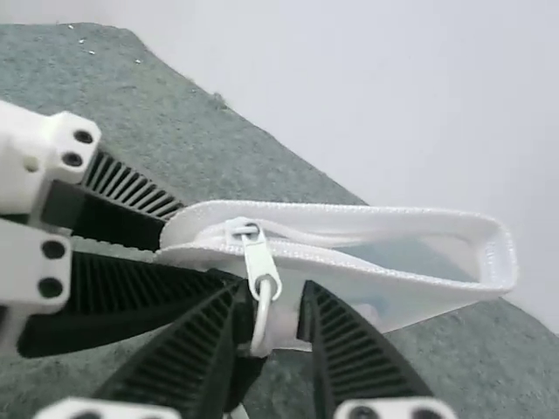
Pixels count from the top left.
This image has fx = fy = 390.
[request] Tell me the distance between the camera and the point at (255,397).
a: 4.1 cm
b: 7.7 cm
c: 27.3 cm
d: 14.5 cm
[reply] c
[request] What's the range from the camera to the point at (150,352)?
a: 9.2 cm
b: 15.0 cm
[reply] a
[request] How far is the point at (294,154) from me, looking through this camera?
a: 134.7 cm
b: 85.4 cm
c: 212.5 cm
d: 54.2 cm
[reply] d
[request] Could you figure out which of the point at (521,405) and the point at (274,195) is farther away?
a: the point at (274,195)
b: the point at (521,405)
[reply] a
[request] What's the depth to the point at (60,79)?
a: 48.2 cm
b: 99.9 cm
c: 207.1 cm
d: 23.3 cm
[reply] a
